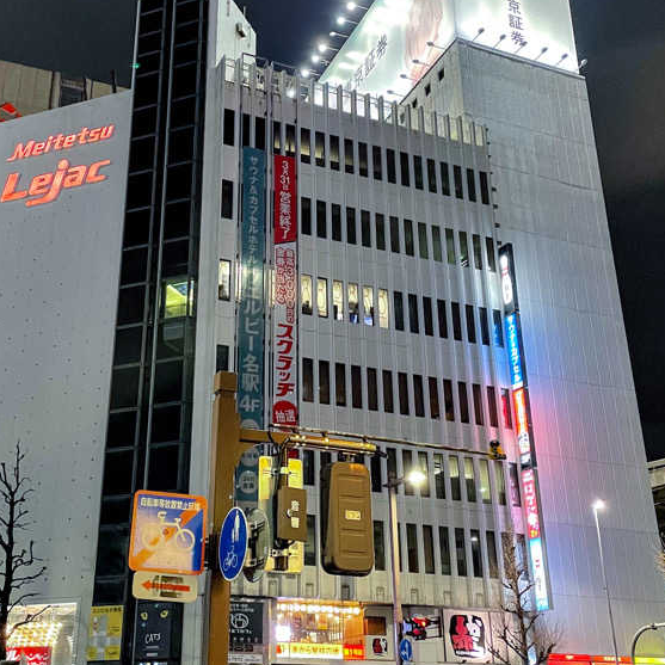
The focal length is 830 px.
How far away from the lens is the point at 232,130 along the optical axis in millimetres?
47824

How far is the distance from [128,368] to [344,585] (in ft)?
52.0

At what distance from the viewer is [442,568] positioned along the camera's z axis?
43.3 metres

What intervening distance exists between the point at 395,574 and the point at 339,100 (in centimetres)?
3126

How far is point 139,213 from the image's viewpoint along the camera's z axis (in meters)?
47.4

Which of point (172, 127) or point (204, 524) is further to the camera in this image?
point (172, 127)

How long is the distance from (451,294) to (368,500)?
4113 cm

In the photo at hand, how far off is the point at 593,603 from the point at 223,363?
76.6 feet

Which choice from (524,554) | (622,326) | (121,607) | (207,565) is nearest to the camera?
(207,565)

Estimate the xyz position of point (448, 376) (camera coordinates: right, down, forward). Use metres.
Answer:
(6.54, 2.51, 47.67)

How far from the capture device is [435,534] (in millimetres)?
43859

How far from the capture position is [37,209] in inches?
1897

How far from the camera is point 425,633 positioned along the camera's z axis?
3817 centimetres

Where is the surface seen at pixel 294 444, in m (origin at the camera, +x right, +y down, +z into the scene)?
(-0.54, 1.57, 11.62)

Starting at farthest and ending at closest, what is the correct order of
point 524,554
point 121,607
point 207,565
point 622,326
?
point 622,326 → point 524,554 → point 121,607 → point 207,565

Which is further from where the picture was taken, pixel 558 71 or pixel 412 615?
pixel 558 71

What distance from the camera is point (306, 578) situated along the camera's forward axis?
40.4m

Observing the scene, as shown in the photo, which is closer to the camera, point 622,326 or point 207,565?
point 207,565

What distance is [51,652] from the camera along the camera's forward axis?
4018 centimetres

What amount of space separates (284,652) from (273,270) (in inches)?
762

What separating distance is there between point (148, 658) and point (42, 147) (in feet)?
100

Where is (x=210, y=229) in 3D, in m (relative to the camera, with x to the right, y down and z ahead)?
(-6.70, -5.64, 45.36)

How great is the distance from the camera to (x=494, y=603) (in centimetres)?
4394
